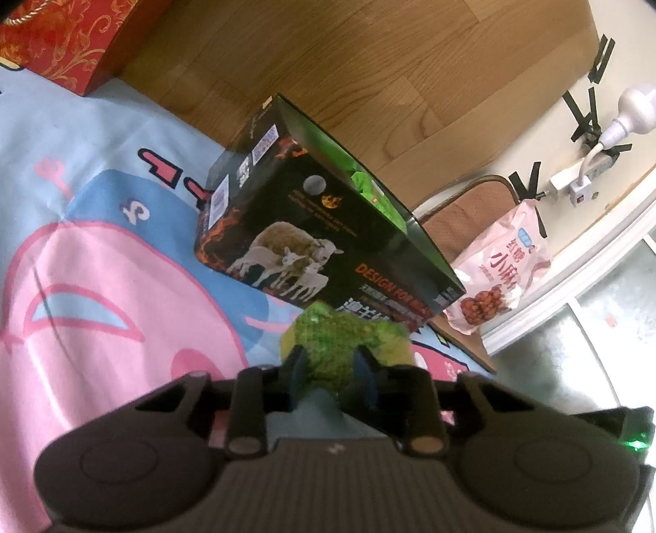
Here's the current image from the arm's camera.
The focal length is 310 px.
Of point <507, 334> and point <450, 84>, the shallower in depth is point <450, 84>.
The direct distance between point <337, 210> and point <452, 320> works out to 384 mm.
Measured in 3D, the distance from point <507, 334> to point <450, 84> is 573 mm.
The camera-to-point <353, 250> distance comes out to 176 mm.
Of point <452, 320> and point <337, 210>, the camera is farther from point <452, 320>.
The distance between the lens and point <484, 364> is 499 mm.
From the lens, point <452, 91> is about 296 mm away.
